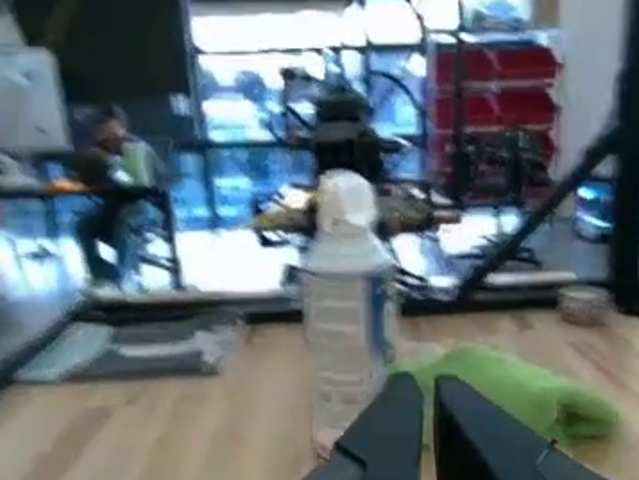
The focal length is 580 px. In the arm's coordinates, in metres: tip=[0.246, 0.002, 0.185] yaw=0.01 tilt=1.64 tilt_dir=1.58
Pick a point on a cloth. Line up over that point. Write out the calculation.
Cloth: pixel (564, 412)
Where the gripper would land: below the picture
Error right in the picture ≈ 0.125 m
Error up in the picture ≈ 0.305 m
Picture right, in the arm's axes = (cos(yaw), sin(yaw)) = (cos(0.01), sin(0.01)) = (1.000, 0.010)
Picture up, in the arm's axes = (-sin(yaw), cos(yaw)) = (-0.010, 1.000)
Move = error right × picture right + error up × picture up = 0.125 × (1.000, 0.010) + 0.305 × (-0.010, 1.000) = (0.122, 0.306) m
Target = tip + move = (0.246, 0.002) + (0.122, 0.306) = (0.368, 0.308) m
Length of the move = √(0.122² + 0.306²) = 0.329 m
Already lined up (within 0.02 m)? 0.329 ≥ 0.02, so no
